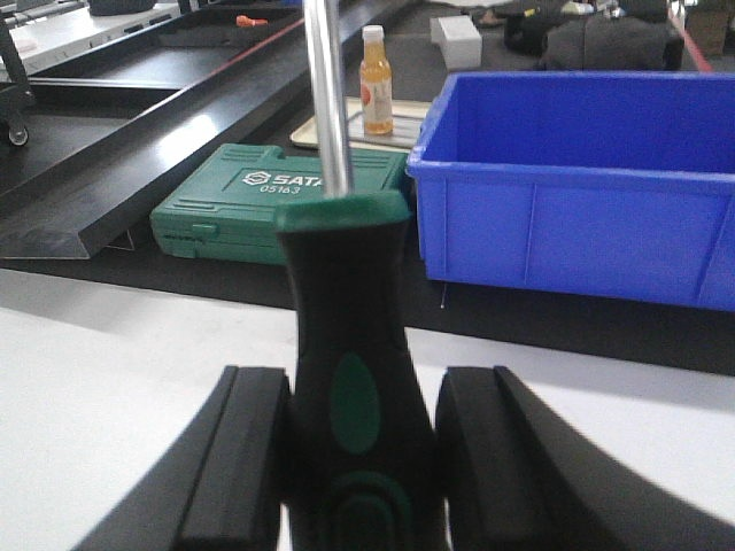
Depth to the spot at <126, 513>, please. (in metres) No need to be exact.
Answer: It's roughly 0.07 m from the lens.
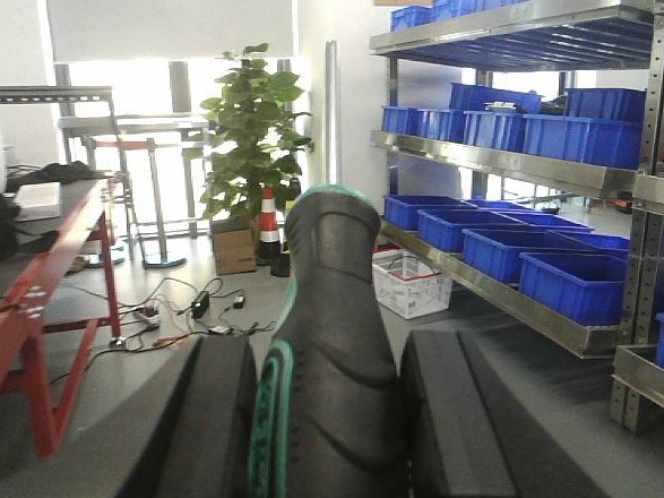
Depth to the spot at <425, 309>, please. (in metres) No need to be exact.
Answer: It's roughly 2.83 m from the lens.
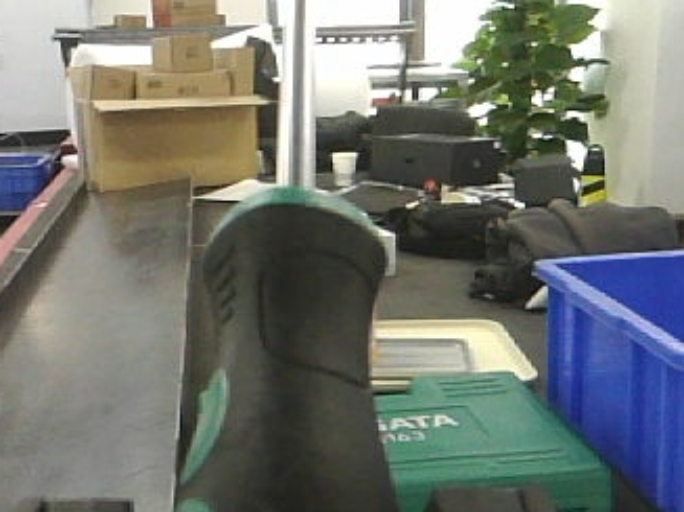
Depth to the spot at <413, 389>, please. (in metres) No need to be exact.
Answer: It's roughly 1.05 m from the lens.
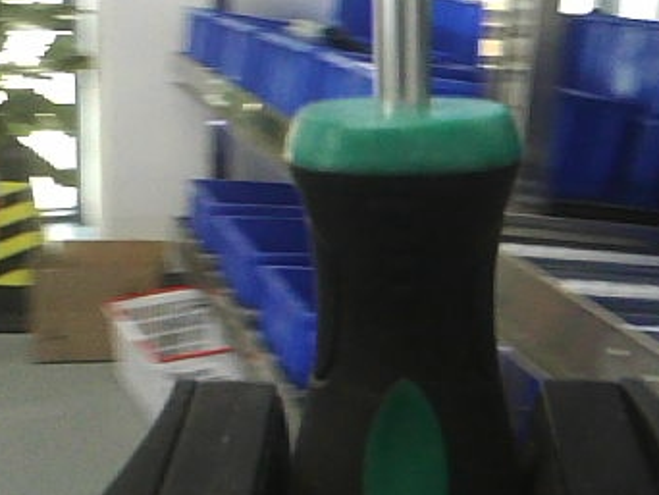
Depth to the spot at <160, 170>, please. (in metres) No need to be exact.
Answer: It's roughly 3.17 m from the lens.
